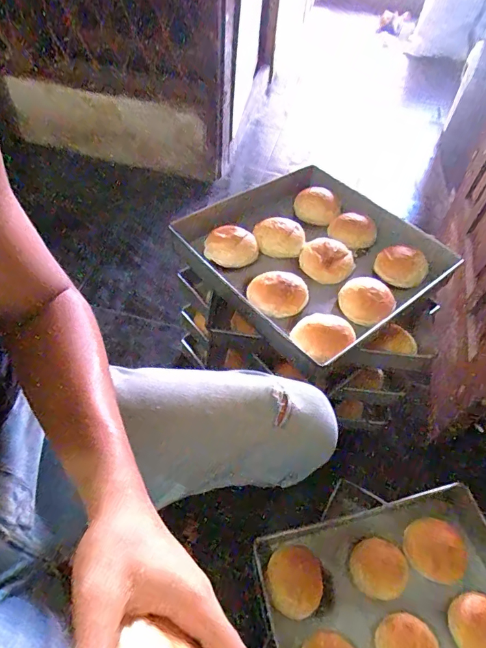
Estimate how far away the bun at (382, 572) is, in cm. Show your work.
Edges: (378, 537), (378, 599)
Physical size ≈ 10.4 cm
Apparent size = 599 - 537 = 62 px
Focal length ≈ 410 px
Depth = focal length × physical size / apparent size = 410 × 10.4 / 62 = 68.8 cm
